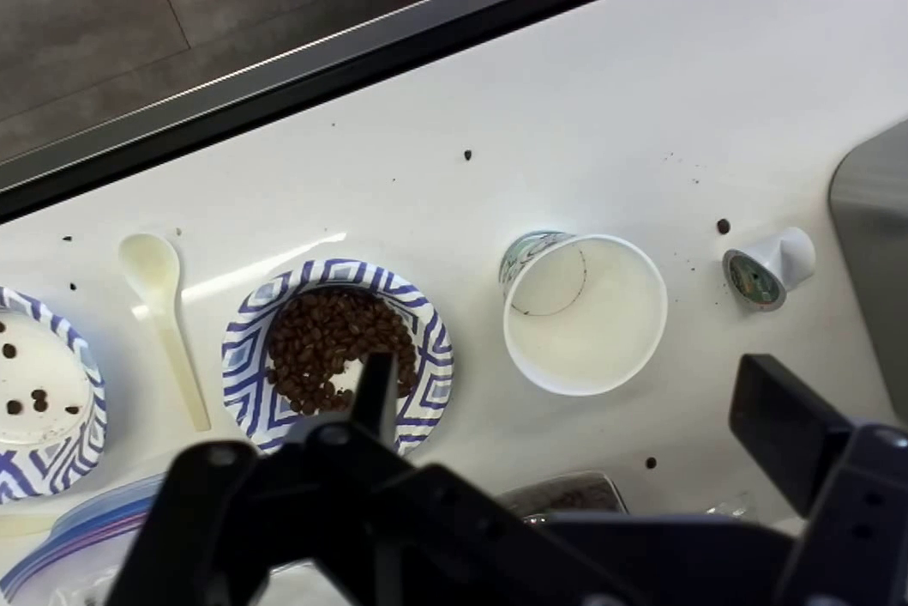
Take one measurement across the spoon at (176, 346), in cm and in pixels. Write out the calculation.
True size: about 14.2 cm
Edges: (140, 234), (204, 431)
Apparent size = sqrt((204 - 140)^2 + (431 - 234)^2) = 207 px
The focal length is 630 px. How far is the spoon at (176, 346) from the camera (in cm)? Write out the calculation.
Distance from the camera = focal length * true size / apparent size = 630 * 14.2 / 207 = 43.2 cm
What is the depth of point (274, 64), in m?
0.440
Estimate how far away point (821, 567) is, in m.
0.076
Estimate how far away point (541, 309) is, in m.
0.436
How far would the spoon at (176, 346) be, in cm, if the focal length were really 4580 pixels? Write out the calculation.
Distance from the camera = focal length * true size / apparent size = 4580 * 14.2 / 207 = 314.2 cm
